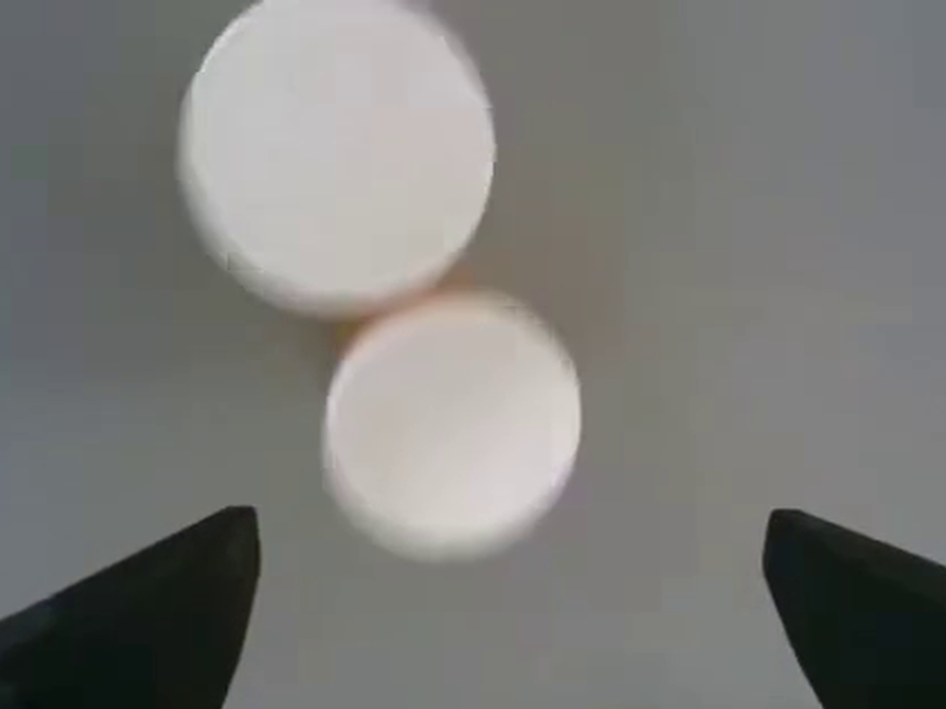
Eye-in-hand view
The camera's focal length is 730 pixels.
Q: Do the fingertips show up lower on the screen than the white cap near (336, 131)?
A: yes
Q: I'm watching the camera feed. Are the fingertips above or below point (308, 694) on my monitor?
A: above
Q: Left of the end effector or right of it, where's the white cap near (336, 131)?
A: left
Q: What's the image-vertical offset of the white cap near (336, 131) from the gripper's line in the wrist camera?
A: up by 2.3 inches
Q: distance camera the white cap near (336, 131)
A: 4.7 inches
